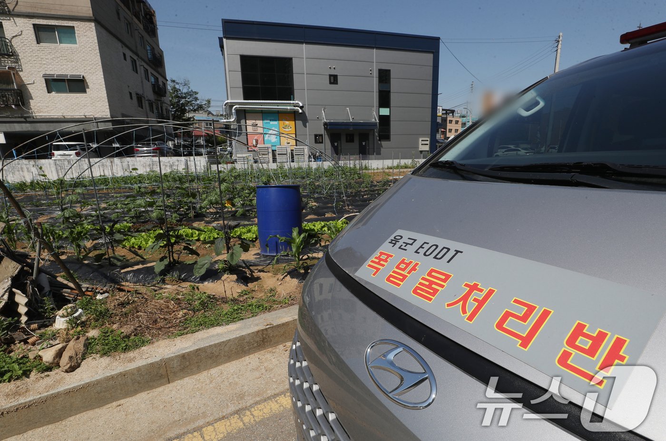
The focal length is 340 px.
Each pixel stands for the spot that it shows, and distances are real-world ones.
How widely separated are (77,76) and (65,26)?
3260 mm

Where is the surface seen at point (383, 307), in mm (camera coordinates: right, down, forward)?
(146, 250, 966)

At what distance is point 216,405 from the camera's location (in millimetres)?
2174

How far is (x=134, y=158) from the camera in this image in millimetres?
18188

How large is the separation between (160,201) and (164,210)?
3.26 meters

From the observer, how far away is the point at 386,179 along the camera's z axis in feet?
46.1

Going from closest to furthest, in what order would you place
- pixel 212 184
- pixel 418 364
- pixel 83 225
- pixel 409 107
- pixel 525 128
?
pixel 418 364, pixel 525 128, pixel 83 225, pixel 212 184, pixel 409 107

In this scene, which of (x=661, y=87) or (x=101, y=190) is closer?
(x=661, y=87)

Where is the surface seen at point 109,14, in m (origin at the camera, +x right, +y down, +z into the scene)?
(-16.55, -15.25, 24.78)

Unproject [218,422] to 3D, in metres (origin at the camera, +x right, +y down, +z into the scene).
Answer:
(-0.70, 1.23, 2.04)

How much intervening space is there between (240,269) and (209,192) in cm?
663

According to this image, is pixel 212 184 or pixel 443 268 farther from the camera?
pixel 212 184

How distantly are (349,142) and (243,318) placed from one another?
26.4m

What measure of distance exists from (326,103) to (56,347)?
26048mm

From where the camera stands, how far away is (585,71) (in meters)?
1.78

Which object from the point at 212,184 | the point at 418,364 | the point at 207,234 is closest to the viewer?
the point at 418,364

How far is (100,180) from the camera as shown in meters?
15.4

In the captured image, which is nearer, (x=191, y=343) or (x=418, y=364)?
(x=418, y=364)

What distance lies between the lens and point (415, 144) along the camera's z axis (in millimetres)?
29391

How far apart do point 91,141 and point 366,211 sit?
31444 mm

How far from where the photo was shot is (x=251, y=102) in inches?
947

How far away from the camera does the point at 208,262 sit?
11.7ft

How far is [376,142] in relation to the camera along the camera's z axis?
28406 mm
